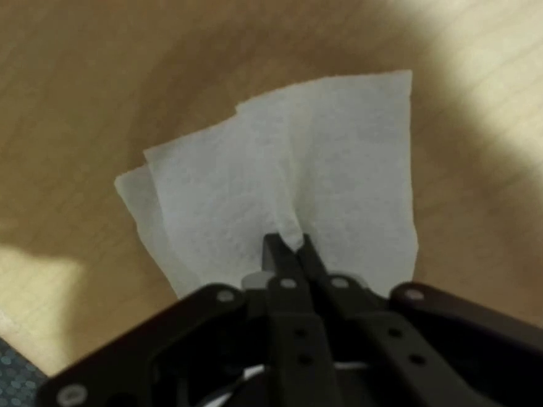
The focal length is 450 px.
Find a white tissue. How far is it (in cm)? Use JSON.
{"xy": [212, 198], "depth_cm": 17.8}
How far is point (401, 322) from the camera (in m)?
0.101
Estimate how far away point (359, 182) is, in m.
0.173
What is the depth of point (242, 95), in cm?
17.1
